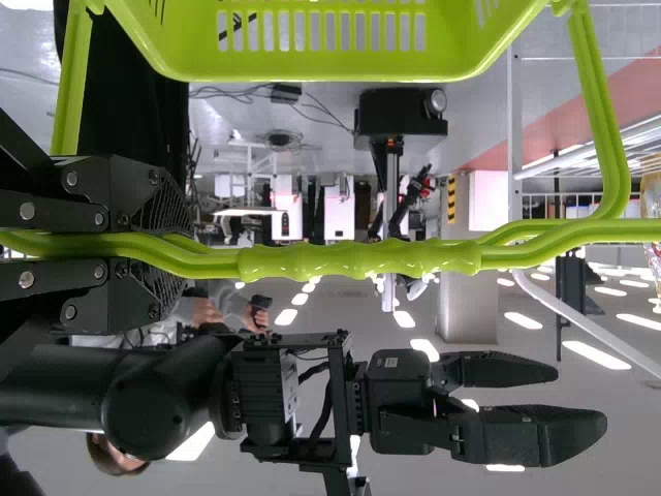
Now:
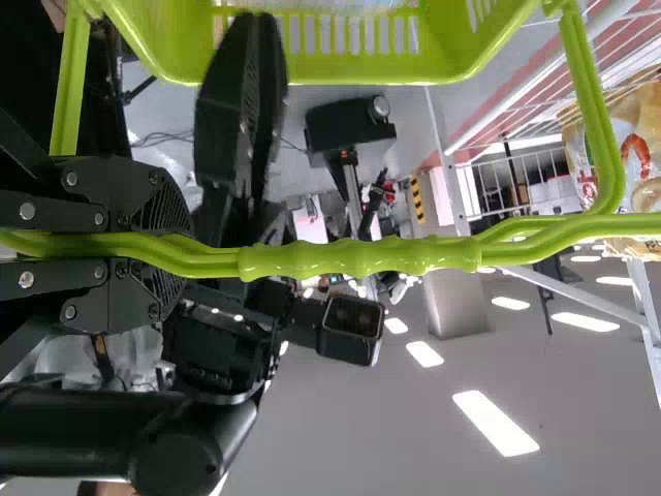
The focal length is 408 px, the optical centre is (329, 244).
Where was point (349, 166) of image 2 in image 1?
[393, 156]
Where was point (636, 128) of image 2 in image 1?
out of view
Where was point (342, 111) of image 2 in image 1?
[398, 98]
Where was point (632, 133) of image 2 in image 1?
out of view
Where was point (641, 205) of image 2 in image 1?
out of view
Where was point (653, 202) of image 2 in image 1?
out of view
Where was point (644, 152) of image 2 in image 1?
out of view
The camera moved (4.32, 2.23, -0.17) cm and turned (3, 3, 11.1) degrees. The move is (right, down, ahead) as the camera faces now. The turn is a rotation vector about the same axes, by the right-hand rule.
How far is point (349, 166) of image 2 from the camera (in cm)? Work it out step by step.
In image 1: (393, 156)
Lens distortion: small
Corrected for the turn = (393, 156) rotated by (-3, -3, -11.1) degrees = (355, 170)
Shift in x = 355 - 349 = 6 px, too small to triangulate
Depth ~ 286.8 cm
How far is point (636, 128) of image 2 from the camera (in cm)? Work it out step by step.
In image 1: out of view, so can't triangulate
Depth ~ 45.5 cm
